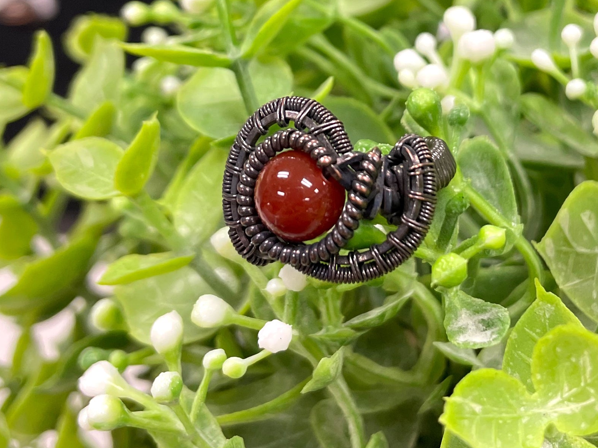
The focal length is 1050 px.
[request] How far back from the lens is the white flower bud at 102,380 in cm? Leave out the unit.
[reply] 9.6
[request] Tell me the distance from the viewpoint to the green leaf at 587,247. In cm, please. Leave out the unit.
[reply] 10.4
[request] Relative to the camera, is the surface at 382,74 nearer than the surface at 343,204? Reply YES or NO.
[reply] NO
[request] Length of the straight line joining the red gemstone bead at 297,197 and the woven wire frame at 355,172 in cm? Leave out the unit.
[reply] 0.6
[request] Check: the red gemstone bead nearer than 7 centimeters to camera? Reply YES or NO.
[reply] NO
